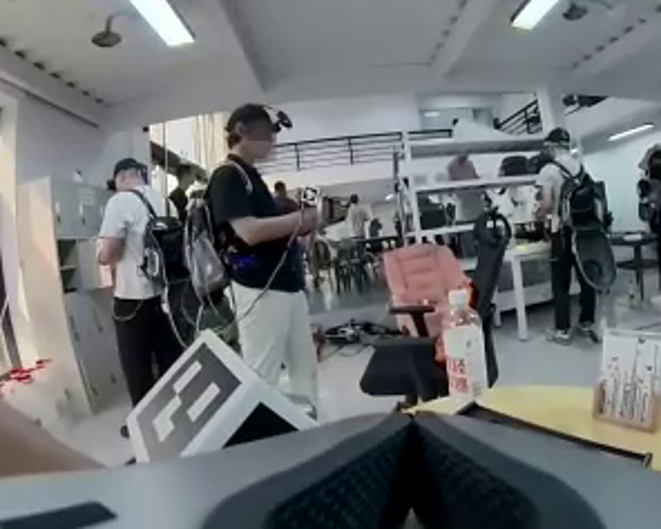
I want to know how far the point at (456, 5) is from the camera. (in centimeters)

Close to 226 cm.

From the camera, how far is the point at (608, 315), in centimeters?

Roughly 241 cm.

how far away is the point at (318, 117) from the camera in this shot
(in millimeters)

Looks like 4448 mm.

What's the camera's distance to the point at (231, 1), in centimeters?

I'd say 217 cm.

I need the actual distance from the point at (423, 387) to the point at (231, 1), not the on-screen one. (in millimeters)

Roughly 2827 mm in a straight line.

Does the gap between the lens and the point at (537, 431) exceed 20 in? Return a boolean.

false

